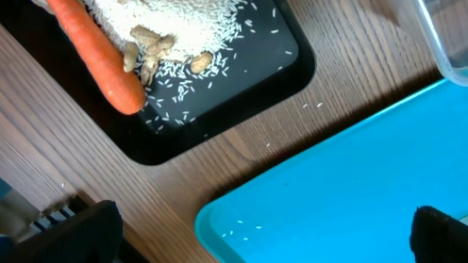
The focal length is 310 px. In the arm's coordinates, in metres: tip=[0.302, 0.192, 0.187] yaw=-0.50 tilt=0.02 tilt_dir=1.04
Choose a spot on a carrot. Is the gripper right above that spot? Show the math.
Carrot: at (120, 86)
Where the gripper would land: (266, 53)
Gap right in the picture ≈ -0.122 m
Gap up in the picture ≈ -0.022 m
Picture right, in the arm's axes = (cos(yaw), sin(yaw)) = (cos(-0.50), sin(-0.50)) = (0.878, -0.479)
Picture up, in the arm's axes = (-sin(yaw), cos(yaw)) = (0.479, 0.878)
Move = gap right × picture right + gap up × picture up = -0.122 × (0.878, -0.479) + (-0.022) × (0.479, 0.878) = (-0.118, 0.039) m
Goal = tip + move = (0.302, 0.192) + (-0.118, 0.039) = (0.184, 0.231) m
Length of the move = √((-0.118)² + 0.039²) = 0.124 m
Lined up (within 0.02 m)? 0.124 ≥ 0.02, so no
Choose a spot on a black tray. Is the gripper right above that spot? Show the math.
Black tray: at (269, 73)
Where the gripper would land: (266, 53)
Gap right in the picture ≈ 0.002 m
Gap up in the picture ≈ -0.019 m
Picture right, in the arm's axes = (cos(yaw), sin(yaw)) = (cos(-0.50), sin(-0.50)) = (0.878, -0.479)
Picture up, in the arm's axes = (-sin(yaw), cos(yaw)) = (0.479, 0.878)
Move = gap right × picture right + gap up × picture up = 0.002 × (0.878, -0.479) + (-0.019) × (0.479, 0.878) = (-0.007, -0.018) m
Goal = tip + move = (0.302, 0.192) + (-0.007, -0.018) = (0.295, 0.174) m
Length of the move = √((-0.007)² + (-0.018)²) = 0.019 m
Lined up (within 0.02 m)? 0.019 < 0.02, so yes
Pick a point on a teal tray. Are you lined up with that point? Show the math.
Teal tray: at (459, 151)
Where the gripper would land: (266, 53)
Gap right in the picture ≈ 0.199 m
Gap up in the picture ≈ -0.099 m
Picture right, in the arm's axes = (cos(yaw), sin(yaw)) = (cos(-0.50), sin(-0.50)) = (0.878, -0.479)
Picture up, in the arm's axes = (-sin(yaw), cos(yaw)) = (0.479, 0.878)
Move = gap right × picture right + gap up × picture up = 0.199 × (0.878, -0.479) + (-0.099) × (0.479, 0.878) = (0.127, -0.182) m
Goal = tip + move = (0.302, 0.192) + (0.127, -0.182) = (0.429, 0.010) m
Length of the move = √(0.127² + (-0.182)²) = 0.222 m
Lined up (within 0.02 m)? 0.222 ≥ 0.02, so no
